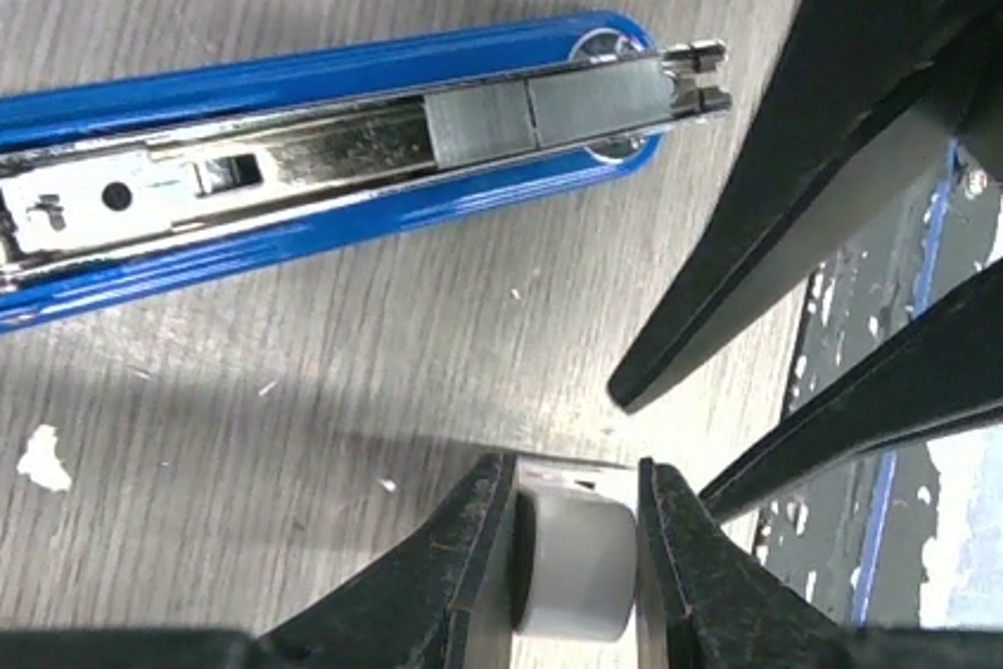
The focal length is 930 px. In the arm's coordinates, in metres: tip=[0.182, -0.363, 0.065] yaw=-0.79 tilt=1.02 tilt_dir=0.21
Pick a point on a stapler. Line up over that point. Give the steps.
Stapler: at (250, 181)
Where the gripper would land: (568, 474)
Gap right in the picture ≈ -0.043 m
Gap up in the picture ≈ 0.044 m
Picture right, in the arm's axes = (cos(yaw), sin(yaw)) = (cos(-0.79), sin(-0.79)) = (0.704, -0.710)
Picture up, in the arm's axes = (-sin(yaw), cos(yaw)) = (0.710, 0.704)
Move = gap right × picture right + gap up × picture up = -0.043 × (0.704, -0.710) + 0.044 × (0.710, 0.704) = (0.001, 0.062) m
Goal = tip + move = (0.182, -0.363) + (0.001, 0.062) = (0.183, -0.301) m
Distance to move = √(0.001² + 0.062²) = 0.062 m
Lined up before moving (within 0.02 m)? 0.062 ≥ 0.02, so no
